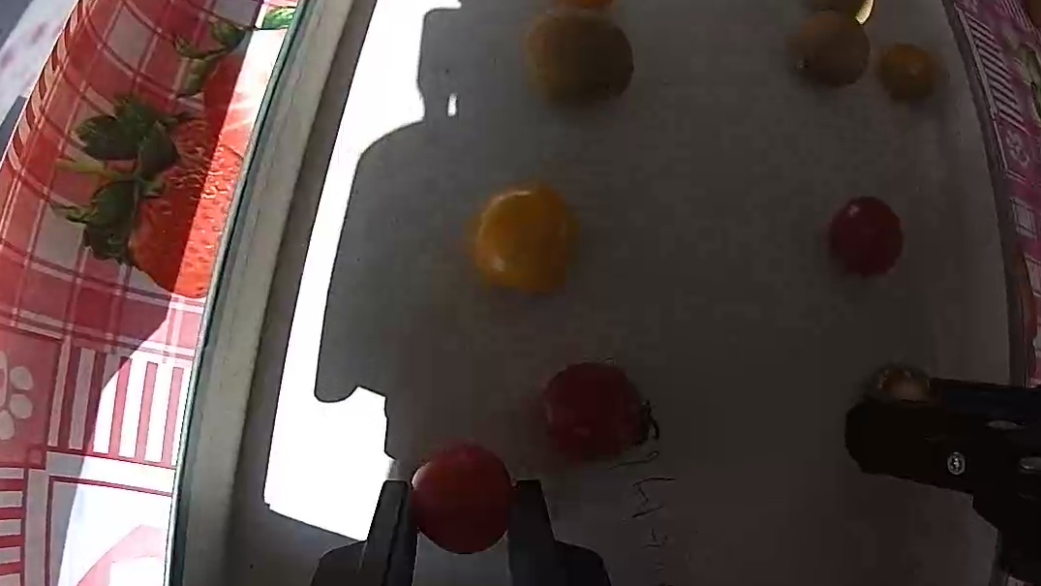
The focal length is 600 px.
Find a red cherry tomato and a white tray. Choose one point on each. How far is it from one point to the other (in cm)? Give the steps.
Red cherry tomato: pixel (460, 490), depth ≈ 11.6 cm
White tray: pixel (358, 346), depth ≈ 13.7 cm
Gap in the image plane ≈ 3.7 cm
Depth gap = 13.7 − 11.6 = 2.1 cm
Total distance = √(gap in the image plane² + depth gap²) = √(3.7² + 2.1²) = 4.3 cm
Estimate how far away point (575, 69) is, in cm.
13.1
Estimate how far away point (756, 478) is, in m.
0.14
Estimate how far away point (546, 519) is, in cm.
10.6
